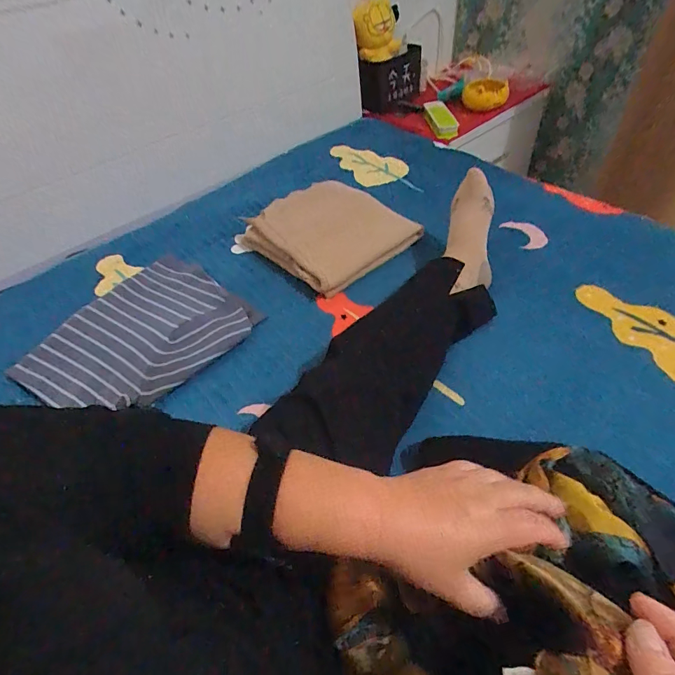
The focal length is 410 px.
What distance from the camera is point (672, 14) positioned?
0.957 m

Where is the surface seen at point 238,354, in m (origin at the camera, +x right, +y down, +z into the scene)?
(-0.152, 0.026, 0.626)

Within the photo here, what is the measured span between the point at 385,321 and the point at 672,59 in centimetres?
106.6

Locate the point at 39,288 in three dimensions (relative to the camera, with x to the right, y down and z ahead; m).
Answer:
(-0.563, -0.093, 0.769)

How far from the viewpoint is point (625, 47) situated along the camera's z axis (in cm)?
111.7

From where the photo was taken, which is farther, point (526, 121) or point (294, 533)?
point (526, 121)

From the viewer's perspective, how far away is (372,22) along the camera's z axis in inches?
44.40

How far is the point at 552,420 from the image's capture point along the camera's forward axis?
52.5 cm

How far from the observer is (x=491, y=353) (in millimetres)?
590

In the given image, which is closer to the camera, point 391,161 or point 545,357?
point 545,357

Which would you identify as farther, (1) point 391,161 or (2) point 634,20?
(2) point 634,20

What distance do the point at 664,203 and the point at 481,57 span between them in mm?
707

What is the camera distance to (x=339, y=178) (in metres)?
0.963

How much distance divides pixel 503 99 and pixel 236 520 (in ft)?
4.060

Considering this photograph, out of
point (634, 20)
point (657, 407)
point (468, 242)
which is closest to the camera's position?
point (657, 407)

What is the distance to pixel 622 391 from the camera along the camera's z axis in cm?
53.1

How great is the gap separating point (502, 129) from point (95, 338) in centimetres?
113.8

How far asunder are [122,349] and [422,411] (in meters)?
0.458

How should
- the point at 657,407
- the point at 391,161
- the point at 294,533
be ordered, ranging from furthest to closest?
the point at 391,161, the point at 657,407, the point at 294,533

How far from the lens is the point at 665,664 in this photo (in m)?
0.205

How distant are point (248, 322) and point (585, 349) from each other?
19.71 inches

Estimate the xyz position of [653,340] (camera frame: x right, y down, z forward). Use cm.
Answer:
(43.8, 0.4, 56.3)

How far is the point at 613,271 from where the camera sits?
0.657 m
